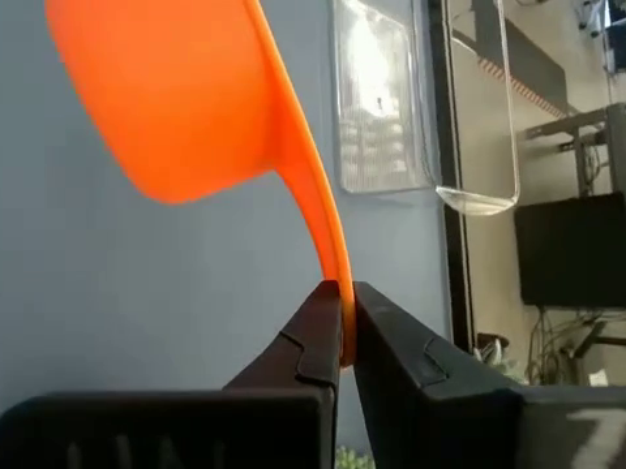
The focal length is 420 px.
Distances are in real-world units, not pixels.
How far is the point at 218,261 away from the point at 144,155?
0.18 m

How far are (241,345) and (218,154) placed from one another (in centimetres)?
20.5

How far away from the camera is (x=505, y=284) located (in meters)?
2.19

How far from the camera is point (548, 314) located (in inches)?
97.61

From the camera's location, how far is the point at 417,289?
0.42 meters

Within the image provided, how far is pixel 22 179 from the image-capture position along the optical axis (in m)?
0.22

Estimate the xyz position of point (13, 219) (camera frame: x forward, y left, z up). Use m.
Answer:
(0.218, 0.153, 0.008)

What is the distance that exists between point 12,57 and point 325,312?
9.51 inches

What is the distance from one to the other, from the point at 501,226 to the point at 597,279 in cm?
54.6

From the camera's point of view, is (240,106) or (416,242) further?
(416,242)

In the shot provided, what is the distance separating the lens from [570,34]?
3280mm

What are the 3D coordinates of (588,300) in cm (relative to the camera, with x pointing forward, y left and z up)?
(217.7, -142.1, -34.0)

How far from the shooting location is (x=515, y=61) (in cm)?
263.3

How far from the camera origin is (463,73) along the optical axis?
0.53 meters

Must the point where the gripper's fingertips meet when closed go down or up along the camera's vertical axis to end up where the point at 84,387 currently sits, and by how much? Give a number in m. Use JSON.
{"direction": "down", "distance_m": 0.063}

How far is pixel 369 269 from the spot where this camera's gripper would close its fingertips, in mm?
276

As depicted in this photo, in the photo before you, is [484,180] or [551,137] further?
[551,137]

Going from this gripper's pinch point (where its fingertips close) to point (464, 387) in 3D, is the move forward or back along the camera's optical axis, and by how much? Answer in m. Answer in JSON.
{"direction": "back", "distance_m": 0.050}

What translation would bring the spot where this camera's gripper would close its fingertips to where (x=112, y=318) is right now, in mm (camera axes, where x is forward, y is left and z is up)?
(133, 125, -28)

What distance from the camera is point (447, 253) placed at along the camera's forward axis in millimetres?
461

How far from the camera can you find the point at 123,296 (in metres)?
0.25

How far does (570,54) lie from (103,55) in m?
3.94

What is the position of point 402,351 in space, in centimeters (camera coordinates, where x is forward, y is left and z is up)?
(7.1, -1.5, -1.9)

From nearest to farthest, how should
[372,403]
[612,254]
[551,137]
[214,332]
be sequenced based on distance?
[372,403], [214,332], [612,254], [551,137]

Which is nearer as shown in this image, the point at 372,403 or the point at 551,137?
the point at 372,403

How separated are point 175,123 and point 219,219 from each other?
189 mm

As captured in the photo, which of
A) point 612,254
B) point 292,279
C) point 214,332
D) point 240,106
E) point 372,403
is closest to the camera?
point 372,403
